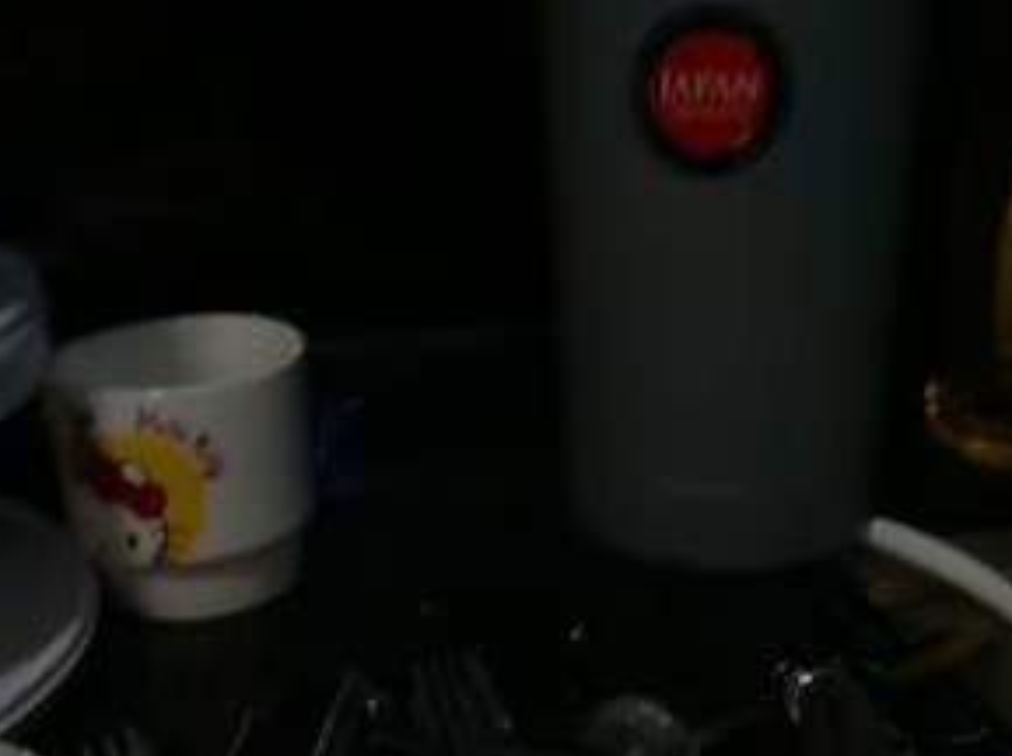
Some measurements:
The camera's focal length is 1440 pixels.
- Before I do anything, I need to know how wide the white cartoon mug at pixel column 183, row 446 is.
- 0.073 meters
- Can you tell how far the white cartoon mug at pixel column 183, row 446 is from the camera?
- 0.418 meters
